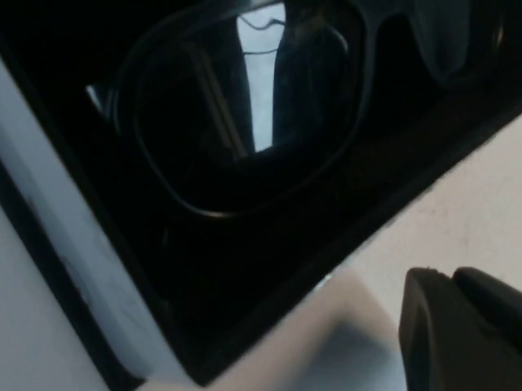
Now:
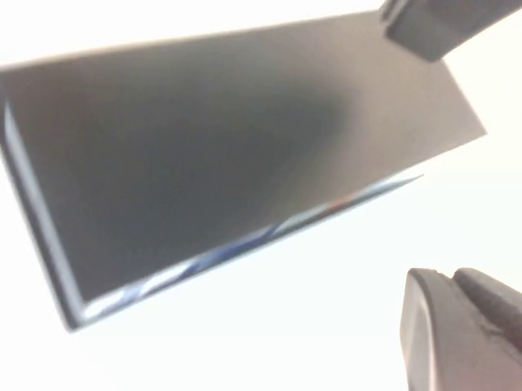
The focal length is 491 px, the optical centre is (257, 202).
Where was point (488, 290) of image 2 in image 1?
on the gripper
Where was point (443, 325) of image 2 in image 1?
on the gripper
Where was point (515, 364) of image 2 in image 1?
on the gripper
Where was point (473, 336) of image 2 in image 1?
on the gripper
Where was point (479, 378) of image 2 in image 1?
on the gripper
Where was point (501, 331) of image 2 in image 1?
on the gripper
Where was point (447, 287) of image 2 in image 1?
on the gripper
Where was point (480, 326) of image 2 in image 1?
on the gripper
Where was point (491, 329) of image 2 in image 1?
on the gripper
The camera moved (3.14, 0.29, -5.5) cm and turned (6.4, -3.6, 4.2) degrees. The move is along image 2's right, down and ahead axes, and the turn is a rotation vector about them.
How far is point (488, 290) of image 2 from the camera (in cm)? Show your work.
Same point in image 1: it moves with the camera, so can't triangulate
Estimated depth ~ 9.5 cm
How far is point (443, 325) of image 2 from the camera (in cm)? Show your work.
Same point in image 1: it moves with the camera, so can't triangulate
Estimated depth ~ 7.8 cm
